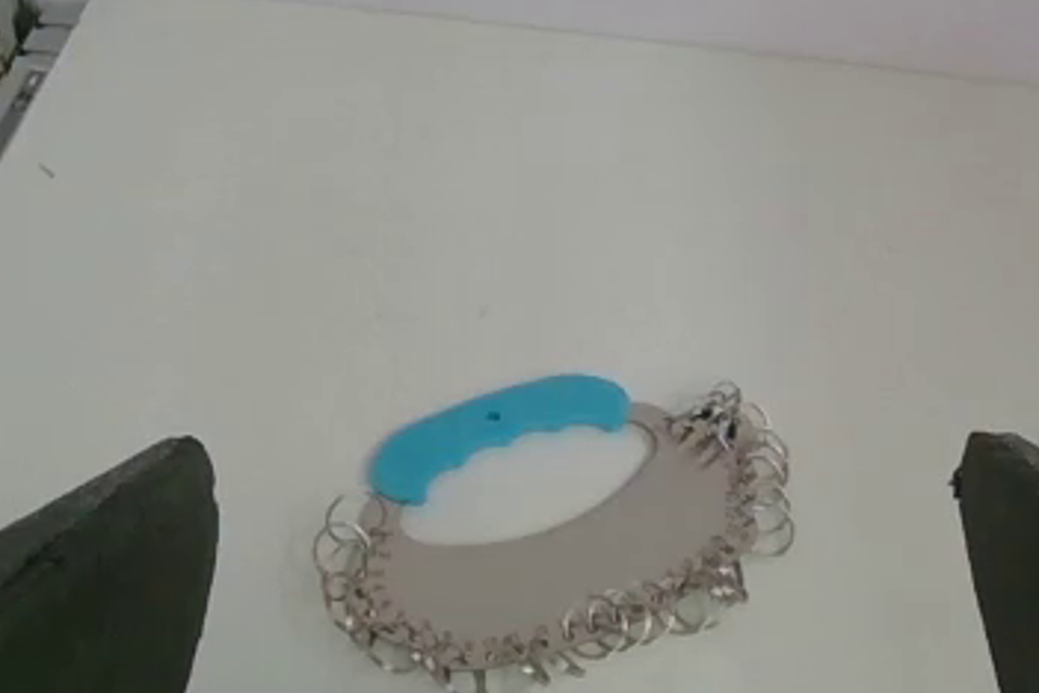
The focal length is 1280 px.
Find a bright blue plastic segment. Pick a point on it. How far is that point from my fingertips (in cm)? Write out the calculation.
Where the fingertips would meet: pixel (587, 465), depth ≈ 14.9 cm
Bright blue plastic segment: pixel (572, 401), depth ≈ 54.6 cm
Ahead = object depth − fingertip depth = 54.6 − 14.9 = 39.7 cm
Right of the fingertips ≈ -1.2 cm
Down from the fingertips ≈ 1.9 cm
Total distance = √(ahead² + right² + down²) = √(39.7² + (-1.2)² + 1.9²) = 39.8 cm
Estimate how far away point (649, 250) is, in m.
0.626
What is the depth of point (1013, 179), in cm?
71.5
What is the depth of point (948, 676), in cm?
47.2
